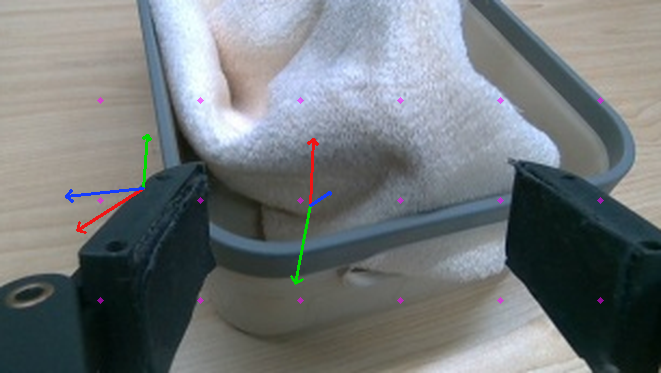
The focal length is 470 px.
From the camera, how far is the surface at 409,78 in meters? 0.142
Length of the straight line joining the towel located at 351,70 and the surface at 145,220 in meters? 0.095
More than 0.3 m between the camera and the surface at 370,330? No
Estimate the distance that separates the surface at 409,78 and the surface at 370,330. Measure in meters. 0.134
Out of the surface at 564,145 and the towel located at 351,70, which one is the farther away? surface at 564,145
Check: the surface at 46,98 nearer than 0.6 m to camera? Yes
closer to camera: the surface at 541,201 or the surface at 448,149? surface at 541,201
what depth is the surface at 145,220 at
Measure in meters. 0.075
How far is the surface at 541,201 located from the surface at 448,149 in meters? 0.058
